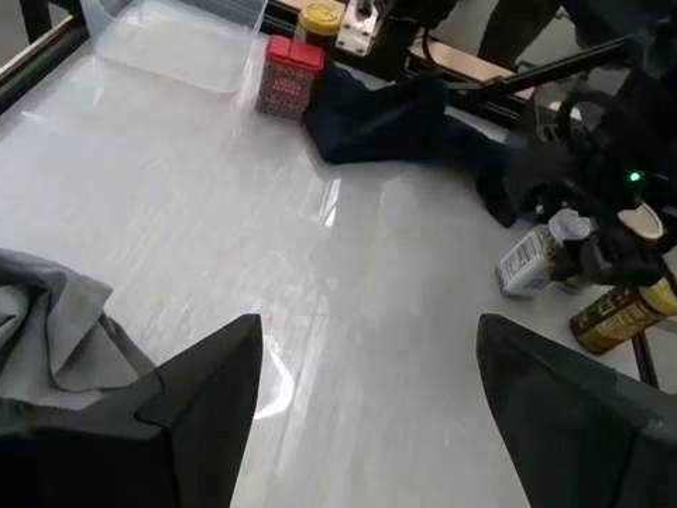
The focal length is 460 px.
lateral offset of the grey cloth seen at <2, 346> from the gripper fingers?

left: 21.4 cm

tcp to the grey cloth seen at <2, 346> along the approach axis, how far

~14.5 cm

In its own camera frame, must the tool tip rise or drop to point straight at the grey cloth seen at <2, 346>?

down

